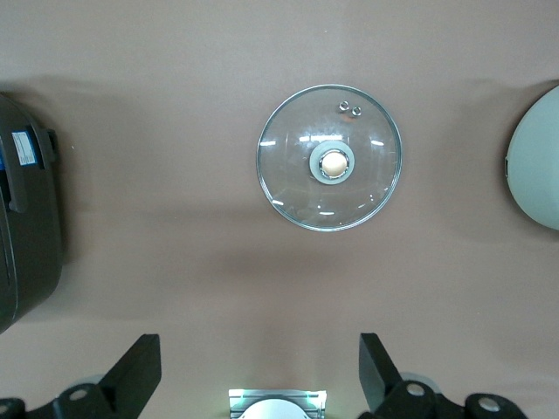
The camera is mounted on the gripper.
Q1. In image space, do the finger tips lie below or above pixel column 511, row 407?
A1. The finger tips appear above pixel column 511, row 407 in the photo.

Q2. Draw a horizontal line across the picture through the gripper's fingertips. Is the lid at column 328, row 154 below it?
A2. Nope.

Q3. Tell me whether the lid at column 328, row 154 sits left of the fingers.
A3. nope

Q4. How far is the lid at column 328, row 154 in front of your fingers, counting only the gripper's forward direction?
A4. That'd be 370 millimetres.

